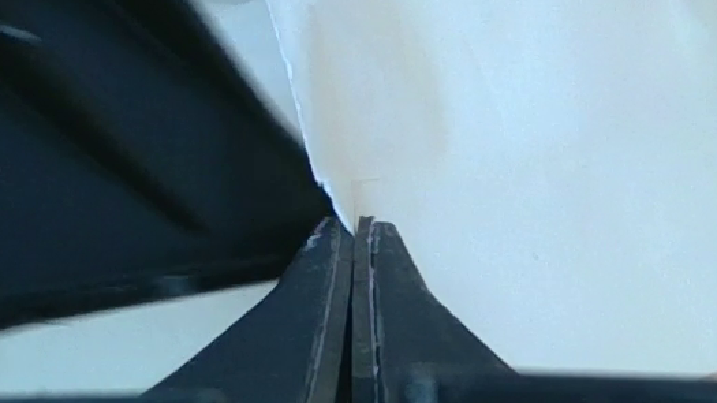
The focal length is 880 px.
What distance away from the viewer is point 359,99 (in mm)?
162

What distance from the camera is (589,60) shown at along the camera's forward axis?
0.216 meters

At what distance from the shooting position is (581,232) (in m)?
0.198

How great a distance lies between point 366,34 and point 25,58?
70 millimetres

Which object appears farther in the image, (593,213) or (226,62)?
(593,213)

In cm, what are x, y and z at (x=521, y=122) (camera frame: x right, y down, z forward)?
(3.6, -1.8, 19.2)

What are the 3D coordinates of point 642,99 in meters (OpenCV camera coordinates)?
(0.074, -0.027, 0.229)

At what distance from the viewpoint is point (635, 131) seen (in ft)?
0.732

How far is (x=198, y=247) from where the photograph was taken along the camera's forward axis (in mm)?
136

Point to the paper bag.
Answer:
[556, 144]

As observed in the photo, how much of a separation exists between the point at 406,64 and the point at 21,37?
0.079 m

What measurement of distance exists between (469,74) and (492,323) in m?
0.052

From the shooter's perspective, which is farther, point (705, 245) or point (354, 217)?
point (705, 245)

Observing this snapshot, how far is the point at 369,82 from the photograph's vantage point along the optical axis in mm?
165

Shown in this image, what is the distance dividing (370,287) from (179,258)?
3.6 cm

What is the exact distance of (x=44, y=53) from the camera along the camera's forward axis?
0.118m

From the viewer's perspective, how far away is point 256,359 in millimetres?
88

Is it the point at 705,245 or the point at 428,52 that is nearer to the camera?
the point at 428,52
